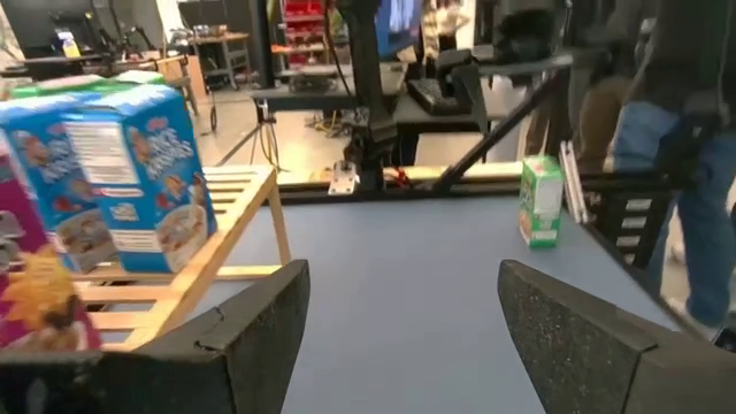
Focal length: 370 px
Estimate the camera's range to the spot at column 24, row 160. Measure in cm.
roughly 23.9cm
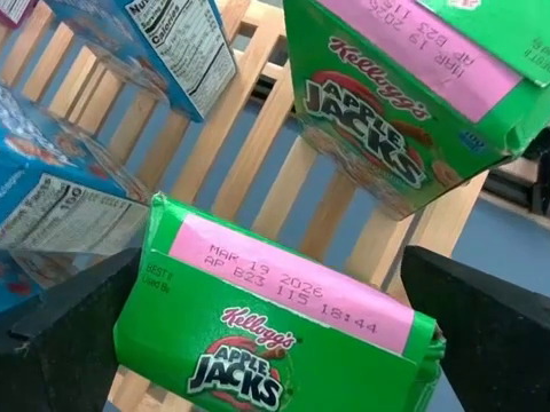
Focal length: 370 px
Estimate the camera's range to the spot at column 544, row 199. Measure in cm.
roughly 33.0cm
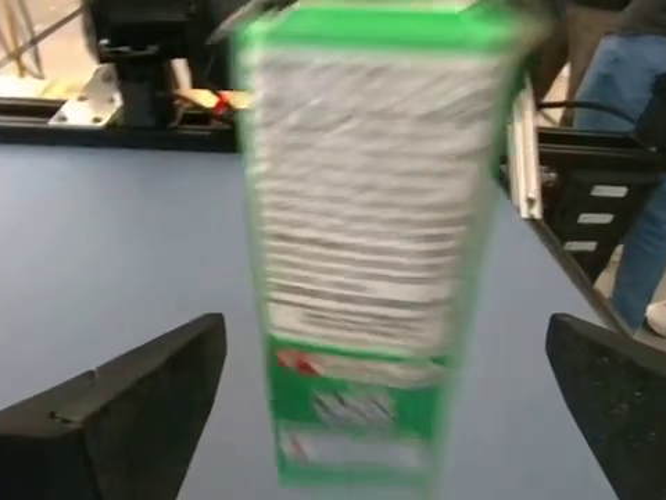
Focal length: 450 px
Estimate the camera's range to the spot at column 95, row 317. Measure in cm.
roughly 27.7cm
